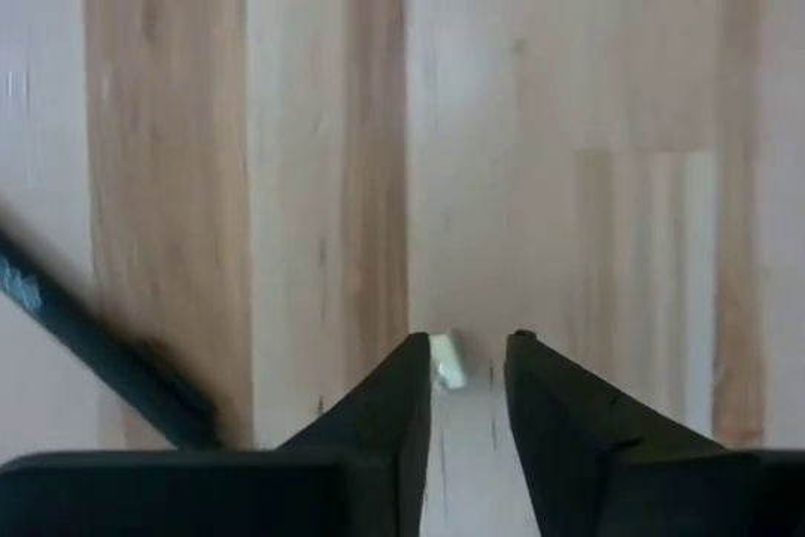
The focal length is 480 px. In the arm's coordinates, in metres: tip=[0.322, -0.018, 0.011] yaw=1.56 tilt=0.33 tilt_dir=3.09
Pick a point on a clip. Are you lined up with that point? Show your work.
Clip: at (447, 363)
Where the gripper would land: (466, 339)
Error right in the image ≈ -0.005 m
Error up in the image ≈ -0.007 m
Image right, in the arm's axes = (cos(yaw), sin(yaw)) = (cos(1.56), sin(1.56)) = (0.011, 1.000)
Image up, in the arm's axes = (-sin(yaw), cos(yaw)) = (-1.000, 0.011)
Move = error right · image right + error up · image up = -0.005 · (0.011, 1.000) + (-0.007) · (-1.000, 0.011) = (0.007, -0.005) m
Goal = tip + move = (0.322, -0.018) + (0.007, -0.005) = (0.329, -0.023) m
Length of the move = √(0.007² + (-0.005)²) = 0.009 m
Lined up (within 0.02 m)? 0.009 < 0.02, so yes
